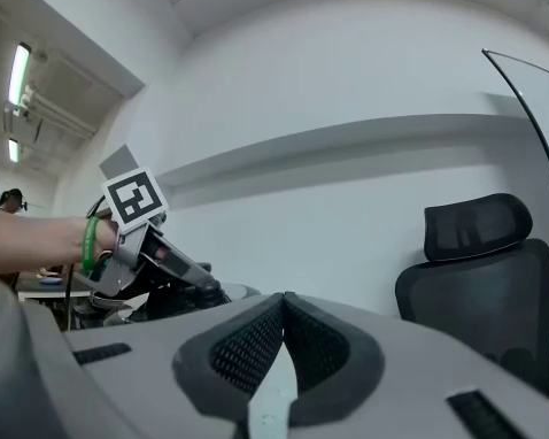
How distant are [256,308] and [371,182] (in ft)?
2.13

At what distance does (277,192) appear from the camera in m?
0.71

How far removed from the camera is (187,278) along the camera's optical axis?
0.681ft

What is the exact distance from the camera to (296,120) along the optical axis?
0.55 m

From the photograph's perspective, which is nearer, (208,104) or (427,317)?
(427,317)

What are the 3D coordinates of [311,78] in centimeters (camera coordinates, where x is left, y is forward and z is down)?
(-14.4, 56.2, -56.7)

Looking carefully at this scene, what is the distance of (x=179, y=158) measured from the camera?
0.73 meters

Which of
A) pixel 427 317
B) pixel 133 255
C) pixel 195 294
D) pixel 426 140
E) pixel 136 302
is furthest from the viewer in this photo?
pixel 136 302

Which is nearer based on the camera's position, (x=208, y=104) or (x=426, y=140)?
(x=426, y=140)

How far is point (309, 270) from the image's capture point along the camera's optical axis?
0.63m

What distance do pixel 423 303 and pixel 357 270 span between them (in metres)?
0.26

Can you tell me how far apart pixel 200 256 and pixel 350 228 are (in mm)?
685

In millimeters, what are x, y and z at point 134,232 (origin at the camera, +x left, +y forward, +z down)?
(159, 170, 17)

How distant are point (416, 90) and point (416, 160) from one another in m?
0.27

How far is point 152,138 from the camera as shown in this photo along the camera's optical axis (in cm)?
80.7

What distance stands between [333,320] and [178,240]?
96.2 centimetres

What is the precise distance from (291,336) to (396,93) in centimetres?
75.0

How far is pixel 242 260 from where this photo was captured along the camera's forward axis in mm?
727

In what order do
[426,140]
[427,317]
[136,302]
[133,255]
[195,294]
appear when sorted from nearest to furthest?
1. [133,255]
2. [195,294]
3. [427,317]
4. [426,140]
5. [136,302]

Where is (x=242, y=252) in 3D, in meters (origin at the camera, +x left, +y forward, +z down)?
(0.135, 0.731, 0.140)

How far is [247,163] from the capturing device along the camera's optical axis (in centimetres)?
74.7

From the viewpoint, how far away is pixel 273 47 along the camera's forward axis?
2.205 feet

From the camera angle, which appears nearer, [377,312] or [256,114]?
[377,312]
